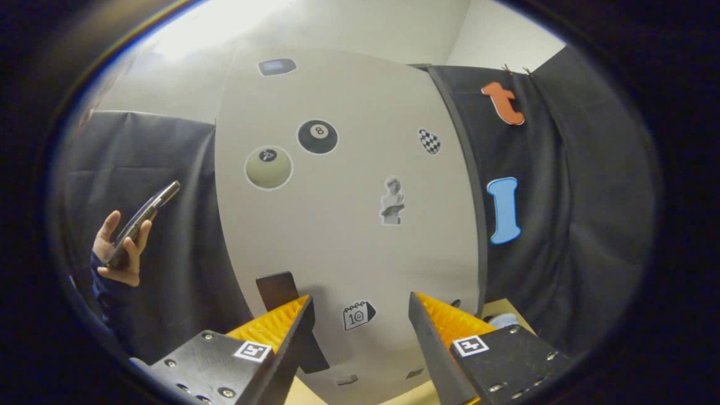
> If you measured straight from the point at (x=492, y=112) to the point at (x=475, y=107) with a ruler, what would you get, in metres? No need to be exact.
About 0.08 m, straight-line.
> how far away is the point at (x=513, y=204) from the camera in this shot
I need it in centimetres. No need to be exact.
70 cm or so.
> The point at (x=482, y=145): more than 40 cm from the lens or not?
yes
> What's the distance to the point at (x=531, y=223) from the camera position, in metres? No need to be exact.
The camera is 0.66 m from the point at (x=531, y=223).
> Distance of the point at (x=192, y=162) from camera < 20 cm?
no
